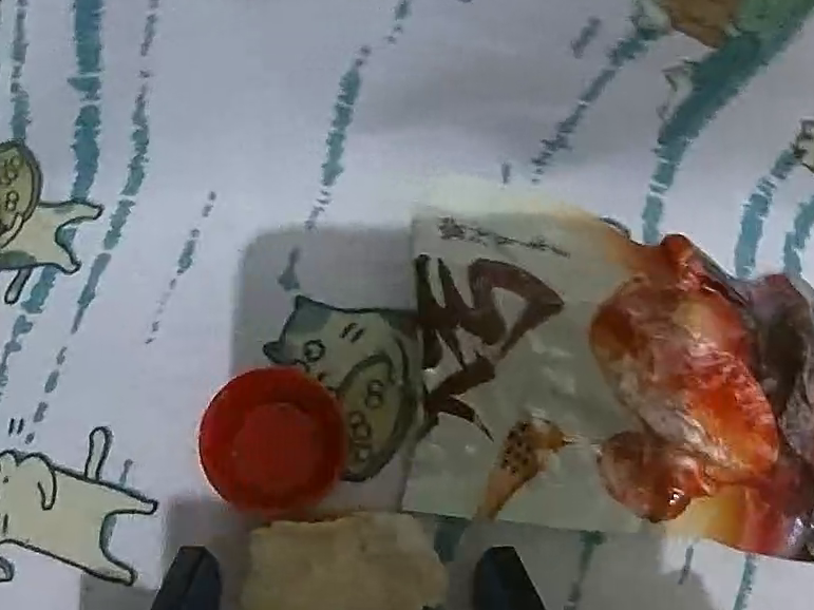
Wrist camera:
1. Which word wrongly describes where the torn snack wrapper seen at (643, 402) is relative to the red bottle cap seen at (270, 434), left or right?
Left.
2. If the camera were pointing due north, would the torn snack wrapper seen at (643, 402) be west or east of the red bottle cap seen at (270, 434)?
East.
